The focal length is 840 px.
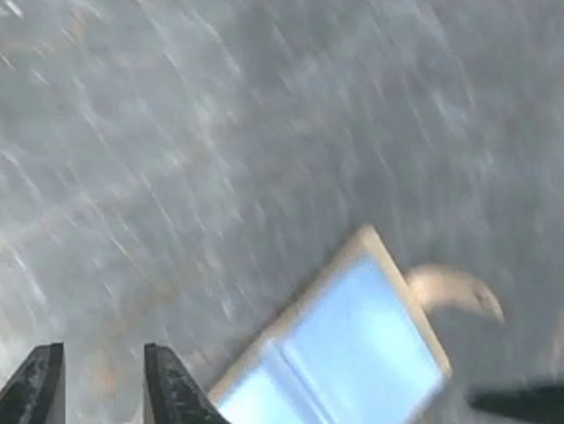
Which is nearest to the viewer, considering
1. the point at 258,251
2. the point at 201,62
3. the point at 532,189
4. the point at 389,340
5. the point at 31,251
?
the point at 31,251

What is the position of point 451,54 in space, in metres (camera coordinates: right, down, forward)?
(0.080, -0.077, 0.439)

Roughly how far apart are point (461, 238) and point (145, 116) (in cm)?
19.9

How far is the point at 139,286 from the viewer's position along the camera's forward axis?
34.3 cm

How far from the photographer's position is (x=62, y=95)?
1.023 feet

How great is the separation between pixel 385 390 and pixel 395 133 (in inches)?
5.01

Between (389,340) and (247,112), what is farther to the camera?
(389,340)

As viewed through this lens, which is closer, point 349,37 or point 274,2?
point 274,2

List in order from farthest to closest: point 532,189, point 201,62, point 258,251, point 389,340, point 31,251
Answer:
1. point 532,189
2. point 389,340
3. point 258,251
4. point 201,62
5. point 31,251

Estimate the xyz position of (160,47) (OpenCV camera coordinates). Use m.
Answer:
(-0.049, -0.066, 0.336)

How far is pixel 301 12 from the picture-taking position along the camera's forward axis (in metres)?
0.38

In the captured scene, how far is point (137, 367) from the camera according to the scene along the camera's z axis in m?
0.35

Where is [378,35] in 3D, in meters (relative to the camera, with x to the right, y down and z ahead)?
(0.042, -0.081, 0.407)

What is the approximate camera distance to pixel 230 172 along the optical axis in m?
0.36

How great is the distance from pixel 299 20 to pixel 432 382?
7.97 inches

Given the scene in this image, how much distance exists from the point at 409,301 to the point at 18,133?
8.80 inches

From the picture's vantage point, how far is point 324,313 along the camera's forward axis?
402mm

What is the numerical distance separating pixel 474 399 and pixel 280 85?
0.16m

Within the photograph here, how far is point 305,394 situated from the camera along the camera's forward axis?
1.303 ft

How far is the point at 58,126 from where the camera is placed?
1.025 ft

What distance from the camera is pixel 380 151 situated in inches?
16.44

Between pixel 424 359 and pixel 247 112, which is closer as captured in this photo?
pixel 247 112

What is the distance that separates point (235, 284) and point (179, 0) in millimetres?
124
